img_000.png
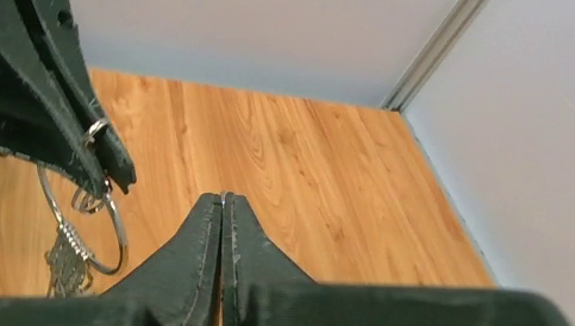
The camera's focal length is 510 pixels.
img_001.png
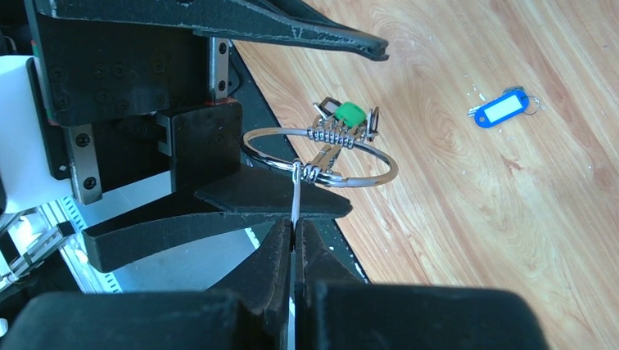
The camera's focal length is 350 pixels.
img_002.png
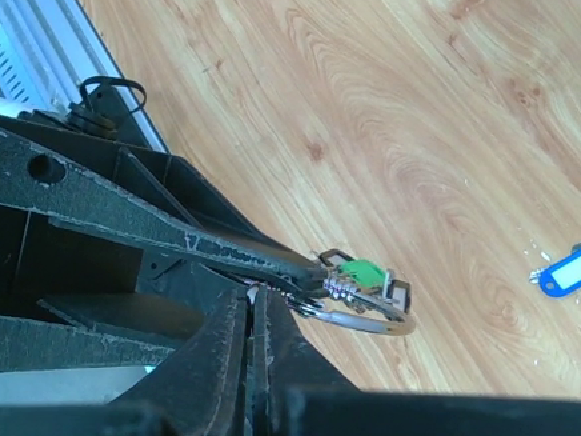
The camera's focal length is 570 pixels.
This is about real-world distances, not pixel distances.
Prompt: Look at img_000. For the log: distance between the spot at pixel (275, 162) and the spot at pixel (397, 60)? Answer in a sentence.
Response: A string stretched from the spot at pixel (275, 162) to the spot at pixel (397, 60) would measure 353 mm.

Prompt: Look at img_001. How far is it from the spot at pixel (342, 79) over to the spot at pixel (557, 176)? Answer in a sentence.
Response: The estimated distance from the spot at pixel (557, 176) to the spot at pixel (342, 79) is 239 mm.

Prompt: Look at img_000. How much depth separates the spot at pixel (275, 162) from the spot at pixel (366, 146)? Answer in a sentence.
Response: The front-to-back separation from the spot at pixel (275, 162) back to the spot at pixel (366, 146) is 125 mm.

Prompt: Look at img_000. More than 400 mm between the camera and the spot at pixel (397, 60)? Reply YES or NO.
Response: YES

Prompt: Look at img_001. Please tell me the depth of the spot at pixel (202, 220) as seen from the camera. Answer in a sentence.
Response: The spot at pixel (202, 220) lies at roughly 163 mm from the camera.

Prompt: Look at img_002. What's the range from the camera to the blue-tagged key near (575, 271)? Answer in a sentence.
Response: The camera sees the blue-tagged key near (575, 271) at a depth of 428 mm.

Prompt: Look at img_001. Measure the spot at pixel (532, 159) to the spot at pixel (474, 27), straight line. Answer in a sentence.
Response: The spot at pixel (474, 27) lies at a distance from the spot at pixel (532, 159) of about 141 mm.

